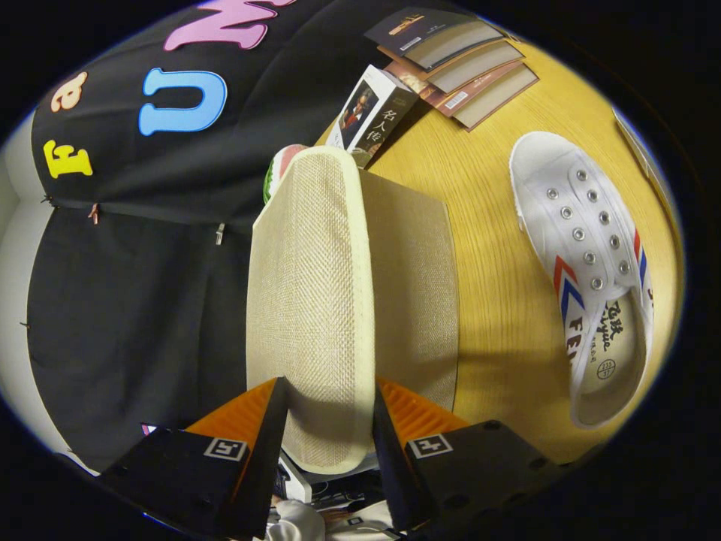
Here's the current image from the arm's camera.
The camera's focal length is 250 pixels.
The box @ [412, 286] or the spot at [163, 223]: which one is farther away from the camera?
the spot at [163, 223]

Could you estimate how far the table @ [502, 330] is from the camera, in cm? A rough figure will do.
21 centimeters

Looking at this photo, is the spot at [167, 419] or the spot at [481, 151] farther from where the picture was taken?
the spot at [167, 419]

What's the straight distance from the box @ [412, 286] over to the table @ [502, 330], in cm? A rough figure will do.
11 centimeters

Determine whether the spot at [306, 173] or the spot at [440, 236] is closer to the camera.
the spot at [306, 173]

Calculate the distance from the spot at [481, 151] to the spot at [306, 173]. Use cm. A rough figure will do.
21 centimeters

